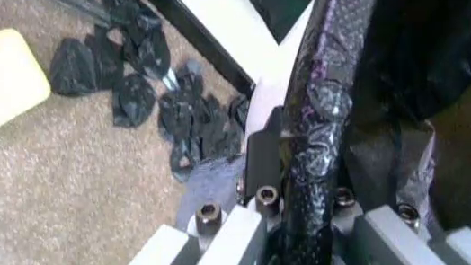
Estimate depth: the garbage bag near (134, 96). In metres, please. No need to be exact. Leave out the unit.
0.47
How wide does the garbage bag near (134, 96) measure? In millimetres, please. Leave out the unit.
67
